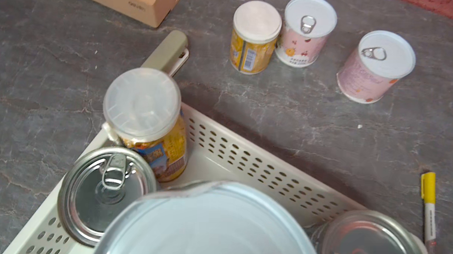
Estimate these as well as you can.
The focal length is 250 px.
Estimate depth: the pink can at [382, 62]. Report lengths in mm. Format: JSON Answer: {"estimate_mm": 342}
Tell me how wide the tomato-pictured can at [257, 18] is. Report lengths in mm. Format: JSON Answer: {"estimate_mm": 59}
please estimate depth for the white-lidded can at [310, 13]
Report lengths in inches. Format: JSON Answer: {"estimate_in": 14.6}
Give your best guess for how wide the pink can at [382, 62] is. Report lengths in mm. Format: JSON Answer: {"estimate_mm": 66}
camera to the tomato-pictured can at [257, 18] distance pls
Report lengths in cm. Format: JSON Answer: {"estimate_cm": 34.6}
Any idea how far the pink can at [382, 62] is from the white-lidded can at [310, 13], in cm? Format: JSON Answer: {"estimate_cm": 11.8}
